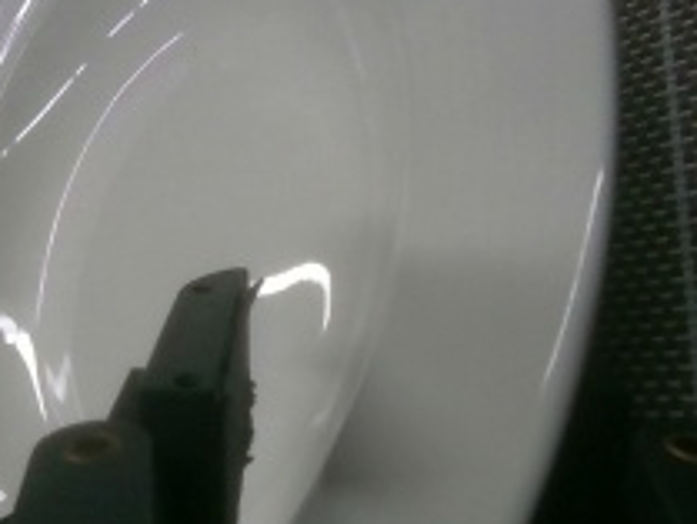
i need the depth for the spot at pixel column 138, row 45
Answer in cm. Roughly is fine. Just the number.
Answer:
18
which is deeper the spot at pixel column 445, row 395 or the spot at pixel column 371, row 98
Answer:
spot at pixel column 371, row 98
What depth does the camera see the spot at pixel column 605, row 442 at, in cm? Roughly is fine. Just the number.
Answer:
8
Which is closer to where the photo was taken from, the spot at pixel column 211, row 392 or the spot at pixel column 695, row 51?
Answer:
spot at pixel column 211, row 392
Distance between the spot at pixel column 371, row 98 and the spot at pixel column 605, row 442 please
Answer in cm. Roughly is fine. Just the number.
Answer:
6
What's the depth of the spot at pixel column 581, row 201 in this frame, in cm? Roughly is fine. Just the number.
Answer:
8
